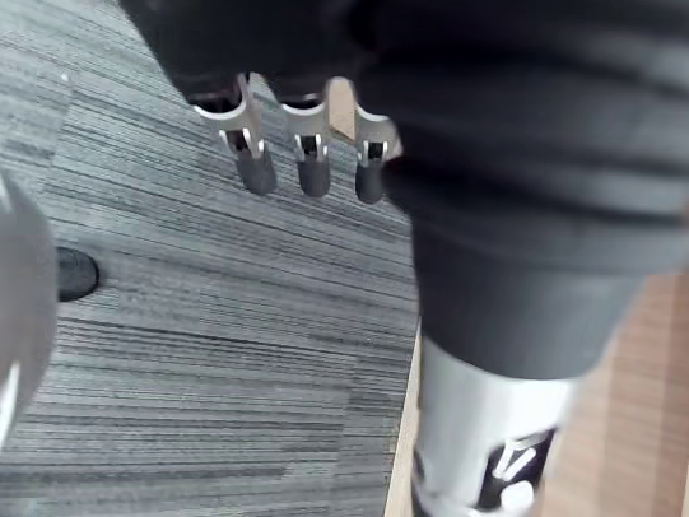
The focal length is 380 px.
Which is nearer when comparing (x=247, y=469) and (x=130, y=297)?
(x=130, y=297)

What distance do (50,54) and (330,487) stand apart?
71.6 cm

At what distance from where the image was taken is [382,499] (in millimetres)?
676

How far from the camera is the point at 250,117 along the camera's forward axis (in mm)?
136

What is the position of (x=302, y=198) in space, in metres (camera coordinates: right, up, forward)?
(-0.065, 0.095, 0.613)

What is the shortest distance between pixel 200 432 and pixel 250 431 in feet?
0.226

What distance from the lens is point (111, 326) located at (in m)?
0.508

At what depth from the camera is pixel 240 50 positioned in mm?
69

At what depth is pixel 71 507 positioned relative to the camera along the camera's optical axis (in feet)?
1.593

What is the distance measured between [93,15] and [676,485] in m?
0.856

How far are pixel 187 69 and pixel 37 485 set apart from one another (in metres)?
0.594

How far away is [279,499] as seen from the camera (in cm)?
59.7

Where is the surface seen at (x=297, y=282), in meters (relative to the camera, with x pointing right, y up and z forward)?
(-0.073, -0.037, 0.611)

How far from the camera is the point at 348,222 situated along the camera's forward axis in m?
0.648

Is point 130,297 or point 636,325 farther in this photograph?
point 130,297

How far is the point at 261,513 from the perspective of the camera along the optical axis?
0.585 meters

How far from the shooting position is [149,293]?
525mm

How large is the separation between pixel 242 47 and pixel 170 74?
0.036 m

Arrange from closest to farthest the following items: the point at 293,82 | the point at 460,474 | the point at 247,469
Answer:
the point at 460,474 < the point at 293,82 < the point at 247,469

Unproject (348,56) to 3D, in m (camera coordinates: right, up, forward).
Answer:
(0.001, 0.032, 0.061)

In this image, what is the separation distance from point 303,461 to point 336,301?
10.21 inches

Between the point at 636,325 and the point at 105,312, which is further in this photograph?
the point at 105,312

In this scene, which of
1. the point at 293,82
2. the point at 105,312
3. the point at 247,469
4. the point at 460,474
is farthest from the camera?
the point at 247,469
